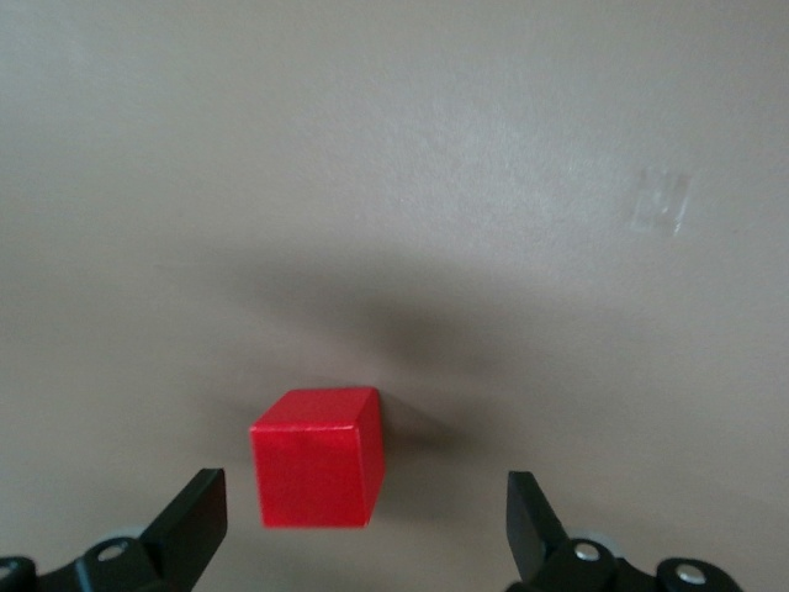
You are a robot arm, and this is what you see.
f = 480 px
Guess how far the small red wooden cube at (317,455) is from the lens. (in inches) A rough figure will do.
~8 in.
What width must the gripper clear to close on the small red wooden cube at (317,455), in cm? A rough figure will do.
~6 cm.
